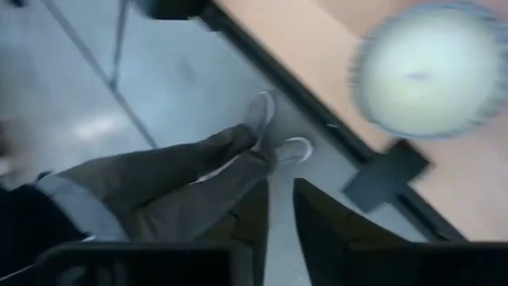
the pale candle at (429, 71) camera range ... 11 cm
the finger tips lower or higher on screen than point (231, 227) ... Higher
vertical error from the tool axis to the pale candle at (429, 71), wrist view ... Up 5 cm
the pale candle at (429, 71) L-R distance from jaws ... Right 7 cm
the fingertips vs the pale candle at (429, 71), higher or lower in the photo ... Lower
